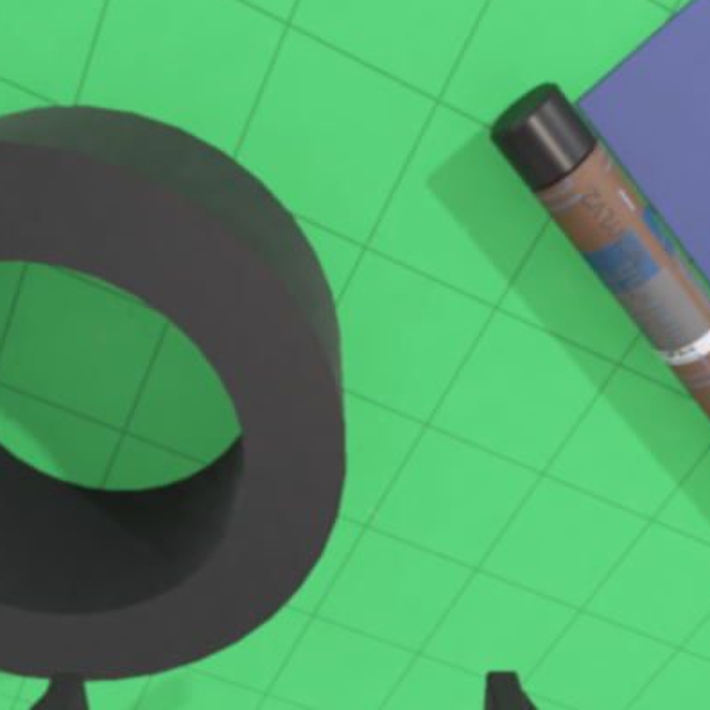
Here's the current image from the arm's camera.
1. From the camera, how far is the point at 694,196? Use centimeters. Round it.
18
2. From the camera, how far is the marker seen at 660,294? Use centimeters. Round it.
17
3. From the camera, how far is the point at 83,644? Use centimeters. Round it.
17
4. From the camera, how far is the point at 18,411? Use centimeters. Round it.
20
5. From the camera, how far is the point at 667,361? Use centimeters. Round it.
18
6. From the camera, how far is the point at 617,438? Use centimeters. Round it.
21
